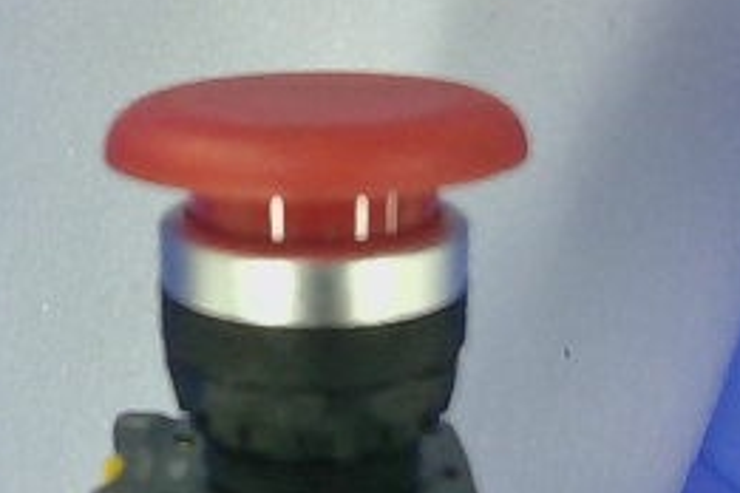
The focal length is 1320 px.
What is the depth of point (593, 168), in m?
0.26
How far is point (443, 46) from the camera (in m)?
0.26
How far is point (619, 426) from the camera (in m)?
0.28
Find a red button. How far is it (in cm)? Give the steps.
Location: (313, 157)
Opposite edges: (108, 155), (514, 165)
Apparent span = sqrt((514 - 108)^2 + (165 - 155)^2) = 406 px
True span: about 4.0 cm
Distance from the camera = focal length * true span / apparent span = 1320 * 4.0 / 406 = 13.0 cm
